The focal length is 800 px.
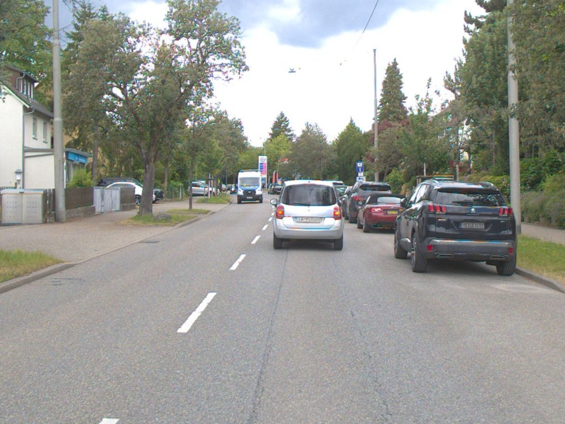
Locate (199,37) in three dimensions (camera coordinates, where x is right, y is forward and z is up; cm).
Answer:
(-325, 3119, 646)

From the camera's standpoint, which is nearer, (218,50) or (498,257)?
(498,257)

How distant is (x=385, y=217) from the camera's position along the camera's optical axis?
1004 inches

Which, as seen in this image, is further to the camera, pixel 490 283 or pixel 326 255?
pixel 326 255

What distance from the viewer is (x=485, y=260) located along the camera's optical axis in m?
14.3

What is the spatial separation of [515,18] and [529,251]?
492 centimetres

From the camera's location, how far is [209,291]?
11.6 m

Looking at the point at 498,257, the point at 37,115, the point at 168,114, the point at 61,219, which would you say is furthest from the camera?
the point at 37,115

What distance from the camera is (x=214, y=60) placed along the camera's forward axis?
32.0 m

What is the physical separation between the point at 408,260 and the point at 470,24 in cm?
3310

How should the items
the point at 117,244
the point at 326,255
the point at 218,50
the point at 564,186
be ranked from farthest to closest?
the point at 218,50, the point at 564,186, the point at 117,244, the point at 326,255

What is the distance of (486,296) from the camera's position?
11313mm

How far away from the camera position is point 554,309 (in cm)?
1026

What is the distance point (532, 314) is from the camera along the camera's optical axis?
32.3ft

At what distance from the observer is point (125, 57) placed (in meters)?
30.1

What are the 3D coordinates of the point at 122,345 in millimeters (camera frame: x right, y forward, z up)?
(-1558, 7956, -1241)

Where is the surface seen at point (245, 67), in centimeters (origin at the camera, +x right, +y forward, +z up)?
(-155, 3382, 583)

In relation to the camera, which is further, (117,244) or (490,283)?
(117,244)

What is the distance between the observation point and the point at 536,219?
28.4 meters

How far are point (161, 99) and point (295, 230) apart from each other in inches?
533

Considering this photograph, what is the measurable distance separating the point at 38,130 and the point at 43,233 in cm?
3104

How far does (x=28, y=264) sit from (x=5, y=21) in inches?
228

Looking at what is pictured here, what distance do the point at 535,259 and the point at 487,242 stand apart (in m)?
2.80
